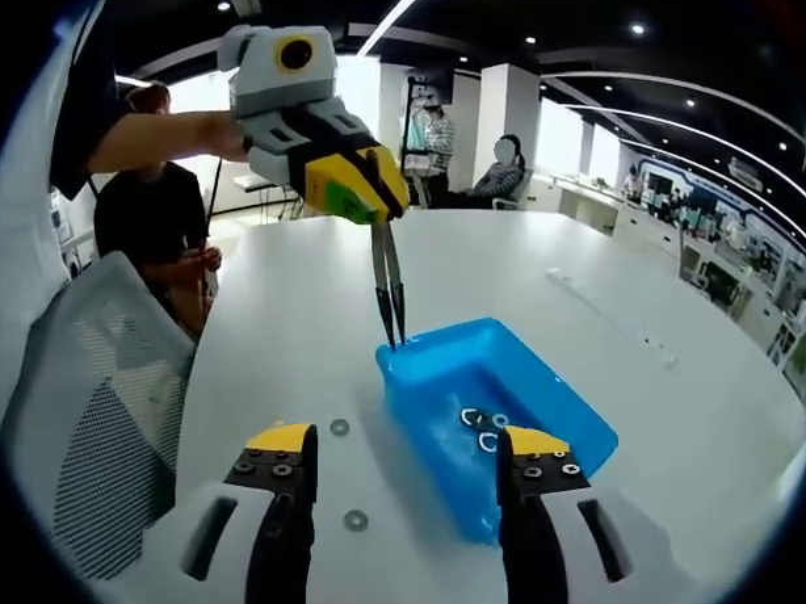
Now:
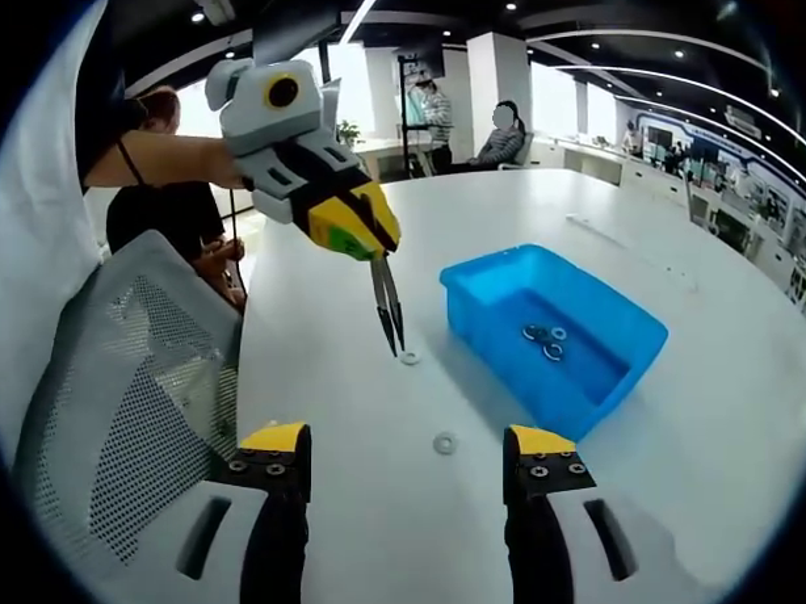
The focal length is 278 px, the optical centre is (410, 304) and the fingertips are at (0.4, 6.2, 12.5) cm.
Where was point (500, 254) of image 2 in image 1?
[455, 328]
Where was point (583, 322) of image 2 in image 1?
[531, 408]
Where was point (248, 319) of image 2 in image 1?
[205, 340]
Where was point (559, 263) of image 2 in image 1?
[516, 344]
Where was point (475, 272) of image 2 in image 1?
[421, 349]
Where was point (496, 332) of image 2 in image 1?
[428, 418]
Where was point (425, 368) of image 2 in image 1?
[351, 441]
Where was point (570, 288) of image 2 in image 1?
[523, 372]
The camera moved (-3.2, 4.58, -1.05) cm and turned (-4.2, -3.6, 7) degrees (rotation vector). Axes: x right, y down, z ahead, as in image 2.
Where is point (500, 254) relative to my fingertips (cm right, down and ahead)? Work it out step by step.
Match in image 1: (455, 328)
Lens distortion: too large to triangulate
Depth by eye ≈ 24.9 cm
Right of the camera ≈ 8.5 cm
Down from the camera ≈ -4.7 cm
Offset = (right, down, depth) - fingertips = (8.5, -4.7, 24.9) - (0.4, 6.2, 12.5) = (8.1, -10.9, 12.4) cm
Would the fingertips close on that exact spot? no
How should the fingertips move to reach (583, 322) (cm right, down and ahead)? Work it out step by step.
Match in image 1: (531, 408)
Lens distortion: too large to triangulate
Depth by eye ≈ 22.3 cm
Right of the camera ≈ 16.1 cm
Down from the camera ≈ 1.7 cm
Offset = (right, down, depth) - fingertips = (16.1, 1.7, 22.3) - (0.4, 6.2, 12.5) = (15.7, -4.5, 9.8) cm
Would the fingertips close on that exact spot? no
